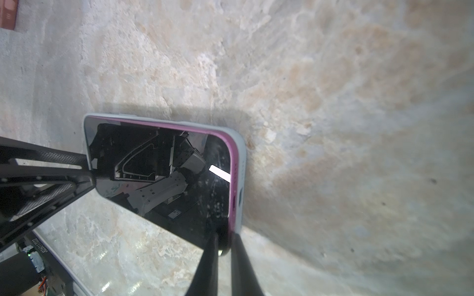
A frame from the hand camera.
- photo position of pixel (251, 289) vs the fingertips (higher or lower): Lower
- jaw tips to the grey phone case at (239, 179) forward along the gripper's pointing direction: 14 millimetres
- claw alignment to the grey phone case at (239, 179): Right 10 millimetres, then up 31 millimetres
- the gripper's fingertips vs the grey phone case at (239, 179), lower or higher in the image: Lower
